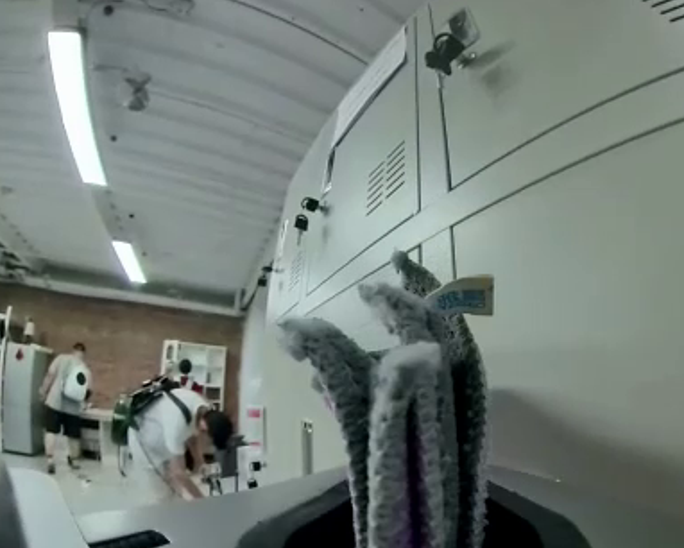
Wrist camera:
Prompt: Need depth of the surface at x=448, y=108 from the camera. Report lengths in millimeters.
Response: Close to 212 mm.

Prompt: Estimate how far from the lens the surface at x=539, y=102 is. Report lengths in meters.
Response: Estimated at 0.127 m.

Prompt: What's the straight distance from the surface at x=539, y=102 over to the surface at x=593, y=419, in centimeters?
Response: Roughly 17.7 cm in a straight line.

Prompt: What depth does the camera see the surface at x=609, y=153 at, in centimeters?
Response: Roughly 8.4 cm from the viewpoint.

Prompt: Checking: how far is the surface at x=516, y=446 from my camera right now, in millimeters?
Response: I'd estimate 88 mm.

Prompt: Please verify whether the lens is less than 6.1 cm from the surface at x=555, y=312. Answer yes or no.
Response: No.

